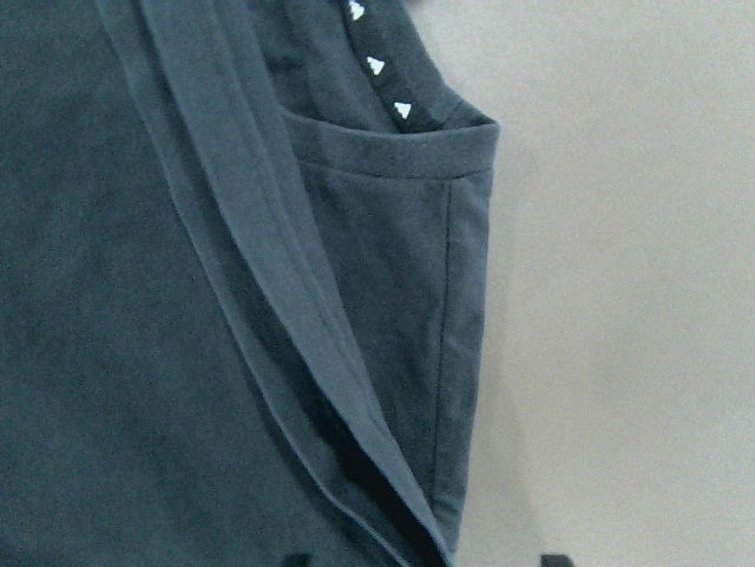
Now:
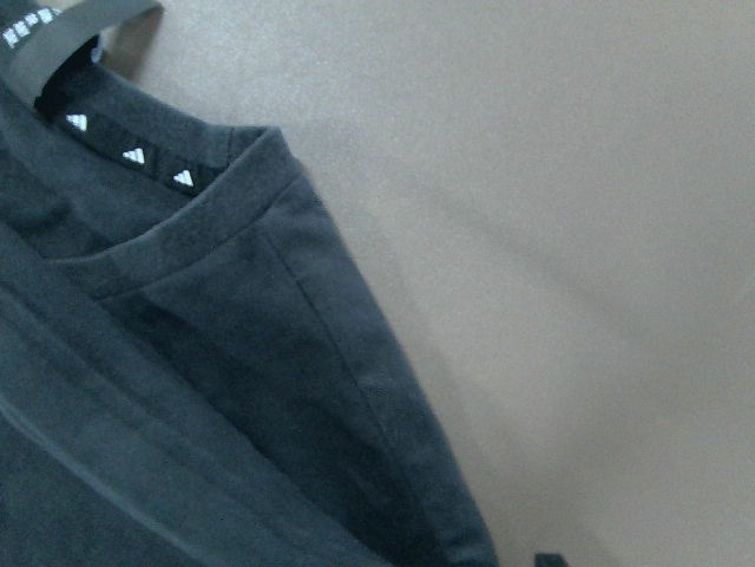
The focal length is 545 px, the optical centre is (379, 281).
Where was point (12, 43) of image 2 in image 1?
out of view
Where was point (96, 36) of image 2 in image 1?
out of view
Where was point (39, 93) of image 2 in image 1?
out of view
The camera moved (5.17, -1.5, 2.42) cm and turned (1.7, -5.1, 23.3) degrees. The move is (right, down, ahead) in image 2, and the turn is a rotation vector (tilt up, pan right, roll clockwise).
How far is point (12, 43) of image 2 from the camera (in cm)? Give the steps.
Match in image 1: out of view, so can't triangulate
Depth by eye ≈ 17.4 cm
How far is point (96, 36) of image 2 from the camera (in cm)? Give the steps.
Match in image 1: out of view, so can't triangulate
Depth by eye ≈ 17.6 cm
